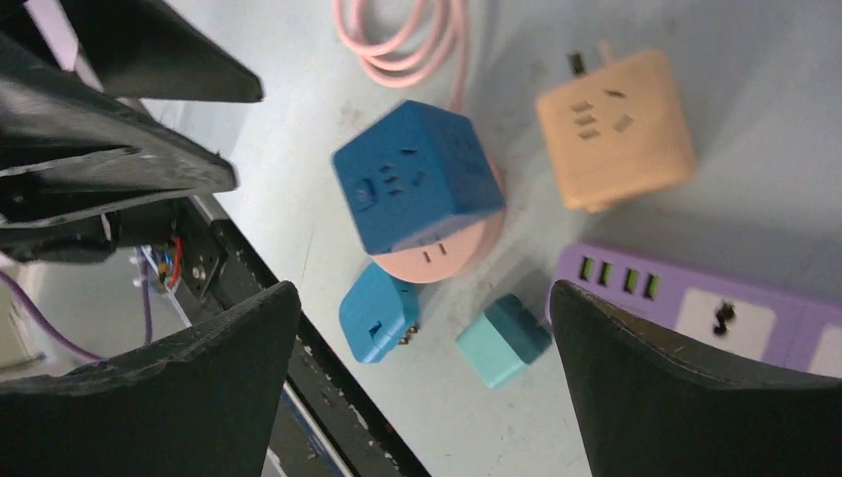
How distant is the blue cube socket at pixel (413, 169) from the gripper fingertips? Answer in a sentence.
Answer: The gap is 7cm.
